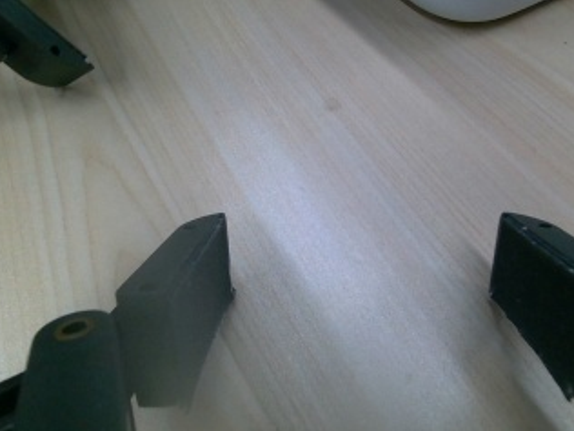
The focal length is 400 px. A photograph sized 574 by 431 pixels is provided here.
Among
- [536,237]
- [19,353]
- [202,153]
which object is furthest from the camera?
[202,153]

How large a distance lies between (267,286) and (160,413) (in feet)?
0.125

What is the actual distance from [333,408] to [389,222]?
52mm

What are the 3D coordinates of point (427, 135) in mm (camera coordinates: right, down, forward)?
(47, -27, 128)

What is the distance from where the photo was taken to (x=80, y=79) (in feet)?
0.518

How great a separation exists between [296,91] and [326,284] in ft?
0.243

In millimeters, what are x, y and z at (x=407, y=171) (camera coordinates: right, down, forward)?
(38, -14, 121)

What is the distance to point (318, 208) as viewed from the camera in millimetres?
118

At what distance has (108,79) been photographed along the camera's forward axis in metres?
0.156

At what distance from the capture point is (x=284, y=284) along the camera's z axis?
0.107m

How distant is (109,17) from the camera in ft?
0.580

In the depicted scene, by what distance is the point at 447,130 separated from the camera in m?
0.128

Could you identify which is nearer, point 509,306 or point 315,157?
point 509,306

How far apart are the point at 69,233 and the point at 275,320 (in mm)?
68

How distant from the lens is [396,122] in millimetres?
132

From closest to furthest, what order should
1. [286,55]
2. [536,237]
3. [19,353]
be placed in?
[536,237]
[19,353]
[286,55]

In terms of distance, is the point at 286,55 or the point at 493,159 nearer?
the point at 493,159

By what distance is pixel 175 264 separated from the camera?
7.0 centimetres

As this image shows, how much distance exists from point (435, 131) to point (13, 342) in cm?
13.5

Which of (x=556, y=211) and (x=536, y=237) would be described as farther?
(x=556, y=211)

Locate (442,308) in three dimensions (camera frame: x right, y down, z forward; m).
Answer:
(0.040, 0.024, 0.099)

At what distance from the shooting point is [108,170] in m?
0.134

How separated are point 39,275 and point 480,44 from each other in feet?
0.557
